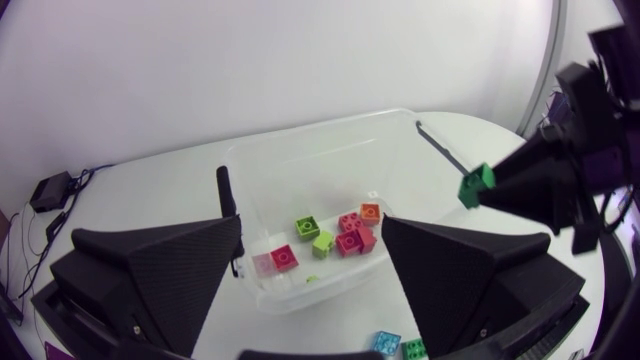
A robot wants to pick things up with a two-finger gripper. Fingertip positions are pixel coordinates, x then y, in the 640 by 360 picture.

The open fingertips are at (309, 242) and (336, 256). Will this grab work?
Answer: Yes

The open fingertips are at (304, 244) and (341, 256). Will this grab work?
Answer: Yes

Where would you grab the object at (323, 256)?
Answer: [[311, 242], [336, 254]]

